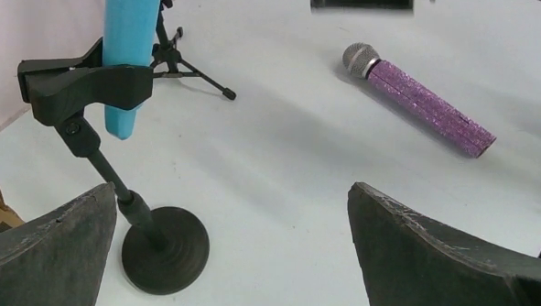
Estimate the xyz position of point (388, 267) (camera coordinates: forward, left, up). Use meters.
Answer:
(0.114, -0.033, -0.032)

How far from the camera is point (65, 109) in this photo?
23.6 centimetres

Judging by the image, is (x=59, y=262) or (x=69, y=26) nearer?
(x=59, y=262)

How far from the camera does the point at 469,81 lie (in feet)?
2.021

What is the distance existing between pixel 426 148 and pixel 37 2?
0.613 meters

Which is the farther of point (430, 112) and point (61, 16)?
point (61, 16)

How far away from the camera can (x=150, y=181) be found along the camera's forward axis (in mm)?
542

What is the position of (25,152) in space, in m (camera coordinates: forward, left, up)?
(0.575, 0.379, 0.000)

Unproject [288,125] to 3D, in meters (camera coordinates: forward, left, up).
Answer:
(0.585, -0.026, 0.041)

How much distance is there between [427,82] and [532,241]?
256 mm

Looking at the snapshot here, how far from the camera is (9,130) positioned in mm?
598

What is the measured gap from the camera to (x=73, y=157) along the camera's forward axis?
56.7cm

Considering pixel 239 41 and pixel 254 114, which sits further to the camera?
pixel 239 41

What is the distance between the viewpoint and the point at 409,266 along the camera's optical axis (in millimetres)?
101

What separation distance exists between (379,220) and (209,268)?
15.35 inches

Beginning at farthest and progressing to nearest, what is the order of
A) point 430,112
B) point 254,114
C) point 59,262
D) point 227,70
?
point 227,70 → point 254,114 → point 430,112 → point 59,262

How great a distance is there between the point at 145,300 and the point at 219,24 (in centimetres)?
48.6

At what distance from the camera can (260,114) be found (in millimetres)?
598

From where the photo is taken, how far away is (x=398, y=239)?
107mm

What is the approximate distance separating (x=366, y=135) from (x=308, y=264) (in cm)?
20.5

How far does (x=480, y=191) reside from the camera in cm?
52.0

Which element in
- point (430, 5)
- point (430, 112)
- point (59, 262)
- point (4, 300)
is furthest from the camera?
point (430, 5)

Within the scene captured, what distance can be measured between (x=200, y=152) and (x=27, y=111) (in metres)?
0.315
